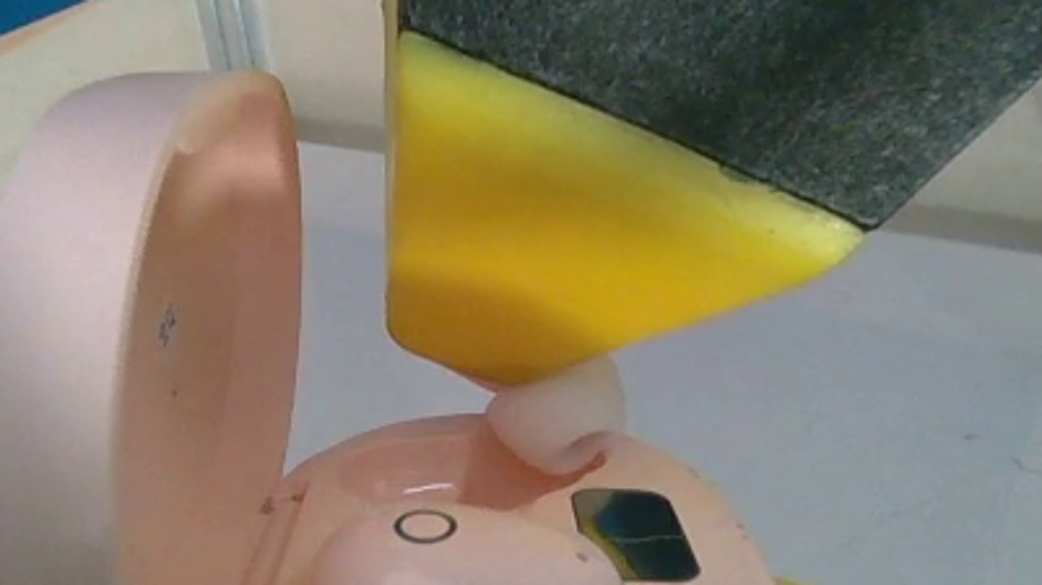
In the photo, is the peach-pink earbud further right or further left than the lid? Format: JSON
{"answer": "right"}

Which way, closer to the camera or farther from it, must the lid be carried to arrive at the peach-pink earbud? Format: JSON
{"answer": "farther"}

